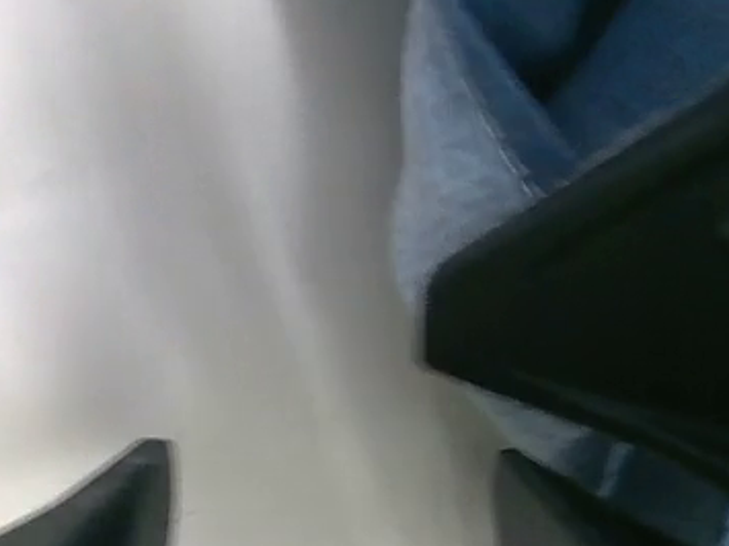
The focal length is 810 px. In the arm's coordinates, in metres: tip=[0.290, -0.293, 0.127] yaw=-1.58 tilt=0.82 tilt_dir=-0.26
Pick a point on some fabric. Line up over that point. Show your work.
Fabric: at (586, 1)
Where the gripper would land: (307, 441)
Gap right in the picture ≈ 0.048 m
Gap up in the picture ≈ 0.086 m
Picture right, in the arm's axes = (cos(yaw), sin(yaw)) = (cos(-1.58), sin(-1.58)) = (-0.009, -1.000)
Picture up, in the arm's axes = (-sin(yaw), cos(yaw)) = (1.000, -0.009)
Move = gap right × picture right + gap up × picture up = 0.048 × (-0.009, -1.000) + 0.086 × (1.000, -0.009) = (0.086, -0.049) m
New position = tip + move = (0.290, -0.293) + (0.086, -0.049) = (0.376, -0.342) m
Length of the move = √(0.086² + (-0.049)²) = 0.099 m
Lined up before the move (within 0.02 m)? 0.099 ≥ 0.02, so no
